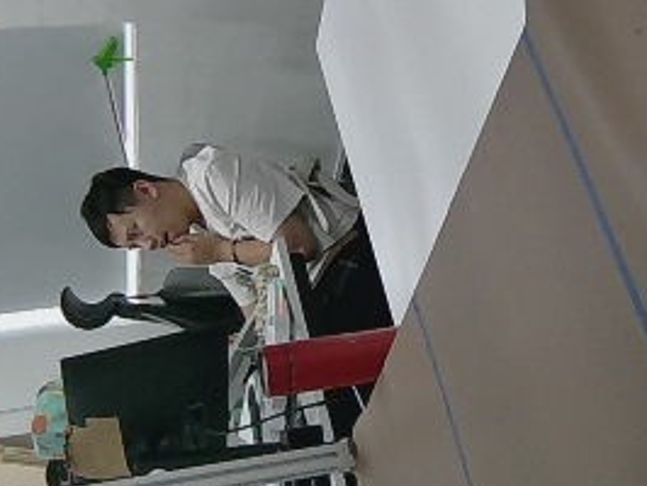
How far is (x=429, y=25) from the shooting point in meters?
1.323

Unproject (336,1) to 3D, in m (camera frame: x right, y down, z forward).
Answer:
(0.021, -0.365, 1.697)

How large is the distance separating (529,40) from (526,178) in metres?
0.107

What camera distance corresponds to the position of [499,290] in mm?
938

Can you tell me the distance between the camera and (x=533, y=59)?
2.692 ft

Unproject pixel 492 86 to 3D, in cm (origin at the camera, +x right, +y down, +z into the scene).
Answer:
(17.5, -16.3, 115.9)

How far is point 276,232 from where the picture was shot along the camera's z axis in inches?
102.93

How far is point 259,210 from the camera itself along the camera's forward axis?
8.625 ft

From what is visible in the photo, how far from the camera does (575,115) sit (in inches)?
30.18

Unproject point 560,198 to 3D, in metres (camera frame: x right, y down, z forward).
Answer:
(0.171, -0.033, 0.804)

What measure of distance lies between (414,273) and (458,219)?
478 millimetres

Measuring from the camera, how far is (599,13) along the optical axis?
2.347 feet

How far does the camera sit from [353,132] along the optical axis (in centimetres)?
168.8

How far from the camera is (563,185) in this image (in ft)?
2.617
